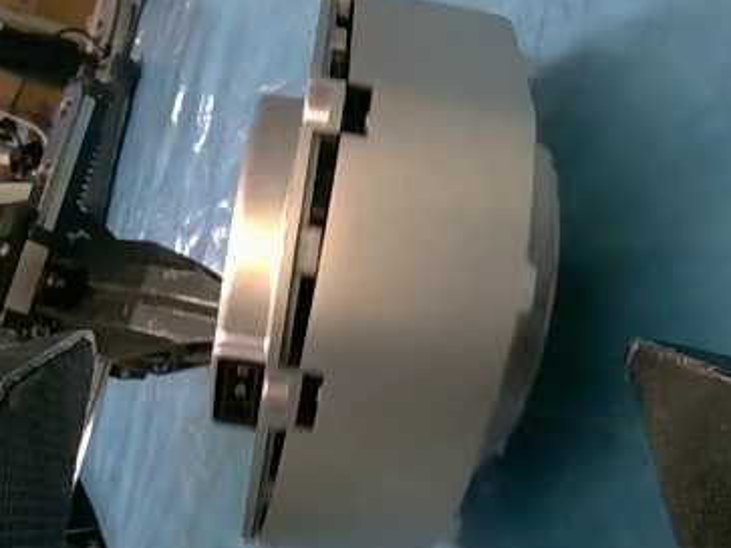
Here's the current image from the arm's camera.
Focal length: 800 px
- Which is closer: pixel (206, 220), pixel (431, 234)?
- Pixel (431, 234) is closer.
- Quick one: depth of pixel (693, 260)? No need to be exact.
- I'd estimate 11cm.
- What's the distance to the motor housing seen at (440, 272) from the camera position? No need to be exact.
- About 10cm.
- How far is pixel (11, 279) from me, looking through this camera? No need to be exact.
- Maybe 19cm.
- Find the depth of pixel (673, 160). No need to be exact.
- It's about 12cm away.
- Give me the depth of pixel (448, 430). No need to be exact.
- Pixel (448, 430) sits about 10cm away.
